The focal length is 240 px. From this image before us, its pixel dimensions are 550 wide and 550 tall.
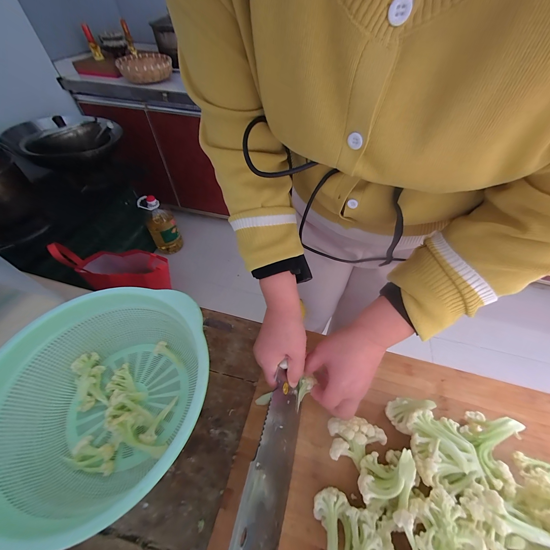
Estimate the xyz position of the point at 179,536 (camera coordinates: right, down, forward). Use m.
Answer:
(-0.122, 0.335, 0.307)

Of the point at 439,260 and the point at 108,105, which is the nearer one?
the point at 439,260

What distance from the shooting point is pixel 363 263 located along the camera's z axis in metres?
0.483

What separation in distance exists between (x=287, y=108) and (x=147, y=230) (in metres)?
1.459

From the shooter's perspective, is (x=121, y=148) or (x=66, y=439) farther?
(x=121, y=148)

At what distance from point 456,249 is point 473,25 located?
18.7 cm

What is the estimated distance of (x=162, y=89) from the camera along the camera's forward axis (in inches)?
43.59

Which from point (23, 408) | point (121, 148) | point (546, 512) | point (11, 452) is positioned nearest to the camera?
point (546, 512)

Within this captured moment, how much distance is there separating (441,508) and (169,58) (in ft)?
5.830

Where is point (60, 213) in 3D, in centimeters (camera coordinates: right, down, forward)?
(-89.3, -25.7, 99.7)

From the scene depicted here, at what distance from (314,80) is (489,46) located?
3.84 inches

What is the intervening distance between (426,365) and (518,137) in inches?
14.91

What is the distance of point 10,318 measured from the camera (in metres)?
0.618

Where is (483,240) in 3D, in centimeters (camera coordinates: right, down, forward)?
(21.2, -3.5, 24.3)

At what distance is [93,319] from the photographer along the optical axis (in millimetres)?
394

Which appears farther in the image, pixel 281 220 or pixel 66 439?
pixel 66 439

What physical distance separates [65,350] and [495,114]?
22.51 inches

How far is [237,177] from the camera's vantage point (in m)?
0.289

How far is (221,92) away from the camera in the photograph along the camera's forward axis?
235 mm

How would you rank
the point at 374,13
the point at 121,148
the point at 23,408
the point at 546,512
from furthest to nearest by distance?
the point at 121,148 > the point at 23,408 > the point at 546,512 > the point at 374,13

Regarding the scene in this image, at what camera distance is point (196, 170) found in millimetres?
1493

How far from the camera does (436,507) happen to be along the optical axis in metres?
0.257

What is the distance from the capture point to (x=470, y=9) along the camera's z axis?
0.420ft
